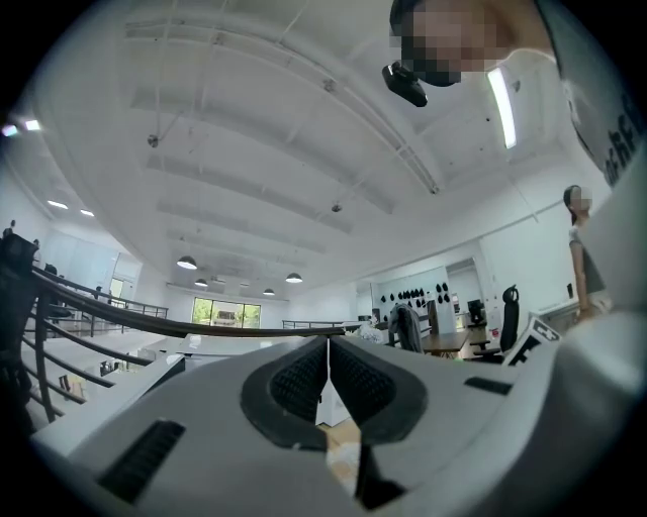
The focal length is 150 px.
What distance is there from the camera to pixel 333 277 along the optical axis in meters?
5.01

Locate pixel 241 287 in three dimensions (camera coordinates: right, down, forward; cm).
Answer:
(-353.5, 119.3, 581.3)

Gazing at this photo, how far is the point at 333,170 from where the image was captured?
267.7 centimetres

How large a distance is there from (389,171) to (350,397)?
3365 millimetres

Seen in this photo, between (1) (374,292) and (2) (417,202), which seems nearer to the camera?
(2) (417,202)

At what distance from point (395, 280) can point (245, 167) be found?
18.736 ft

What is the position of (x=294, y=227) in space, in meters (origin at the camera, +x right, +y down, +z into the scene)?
(-0.911, -0.910, 4.337)

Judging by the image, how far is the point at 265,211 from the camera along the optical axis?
12.010ft

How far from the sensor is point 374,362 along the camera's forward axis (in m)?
0.07

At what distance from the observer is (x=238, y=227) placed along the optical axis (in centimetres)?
397.6

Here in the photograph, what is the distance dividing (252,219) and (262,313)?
3900 mm

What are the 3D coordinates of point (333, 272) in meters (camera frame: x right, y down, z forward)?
(0.241, 0.449, 5.059)

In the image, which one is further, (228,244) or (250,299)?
(250,299)

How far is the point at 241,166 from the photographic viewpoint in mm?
2478

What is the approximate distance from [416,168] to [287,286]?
241.81 inches

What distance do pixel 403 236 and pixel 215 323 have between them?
7036 millimetres

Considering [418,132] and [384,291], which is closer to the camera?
[418,132]

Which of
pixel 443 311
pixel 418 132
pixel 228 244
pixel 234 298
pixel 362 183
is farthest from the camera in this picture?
pixel 234 298

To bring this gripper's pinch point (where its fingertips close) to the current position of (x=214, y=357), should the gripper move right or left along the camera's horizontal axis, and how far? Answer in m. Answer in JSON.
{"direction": "left", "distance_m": 0.219}

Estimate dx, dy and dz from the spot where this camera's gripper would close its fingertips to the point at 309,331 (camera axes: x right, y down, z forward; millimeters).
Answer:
(-114, 430, 834)

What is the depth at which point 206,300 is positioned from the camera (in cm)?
511.3

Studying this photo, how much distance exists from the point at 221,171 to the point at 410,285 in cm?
620.9

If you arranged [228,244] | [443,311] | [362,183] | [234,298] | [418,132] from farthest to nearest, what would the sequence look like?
[234,298] → [228,244] → [443,311] → [362,183] → [418,132]

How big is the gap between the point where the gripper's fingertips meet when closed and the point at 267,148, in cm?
290.1

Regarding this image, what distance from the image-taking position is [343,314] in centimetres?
477.3

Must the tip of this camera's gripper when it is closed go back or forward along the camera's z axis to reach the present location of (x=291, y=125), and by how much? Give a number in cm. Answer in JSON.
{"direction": "forward", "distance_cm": 175.7}

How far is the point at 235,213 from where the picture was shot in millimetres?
3617
